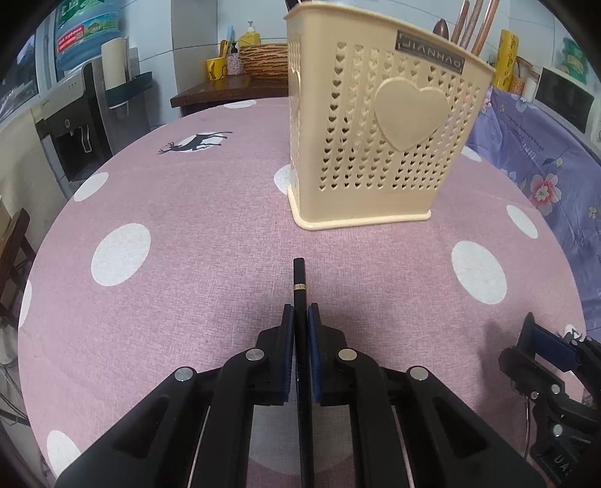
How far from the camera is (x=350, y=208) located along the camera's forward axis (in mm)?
172

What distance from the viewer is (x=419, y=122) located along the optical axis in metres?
0.11

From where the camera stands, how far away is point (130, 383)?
9.5 centimetres

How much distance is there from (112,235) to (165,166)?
0.12 m

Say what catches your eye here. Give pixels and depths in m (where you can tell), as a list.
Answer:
- black chopstick (299, 278): 0.139 m
- dark side table (233, 86): 0.569 m
- water dispenser (79, 124)
- cream utensil basket (379, 124): 0.114 m
- pink dotted table (188, 210): 0.189 m

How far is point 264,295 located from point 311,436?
0.09m

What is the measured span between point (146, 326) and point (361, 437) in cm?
14.0

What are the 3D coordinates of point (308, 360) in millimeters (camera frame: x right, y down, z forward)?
(4, 57, 111)

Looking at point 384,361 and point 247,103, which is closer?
point 384,361

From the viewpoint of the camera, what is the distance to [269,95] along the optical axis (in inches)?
22.21

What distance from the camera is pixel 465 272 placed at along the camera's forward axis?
6.26 inches

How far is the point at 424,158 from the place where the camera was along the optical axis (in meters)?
0.14

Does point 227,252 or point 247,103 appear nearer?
point 227,252

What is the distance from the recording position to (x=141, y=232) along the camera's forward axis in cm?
17.1

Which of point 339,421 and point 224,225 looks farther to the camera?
point 224,225

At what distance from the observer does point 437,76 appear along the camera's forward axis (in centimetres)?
8.7

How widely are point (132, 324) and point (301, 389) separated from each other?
0.12 m

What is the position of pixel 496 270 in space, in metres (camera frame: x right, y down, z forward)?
(0.186, 0.017, 0.161)
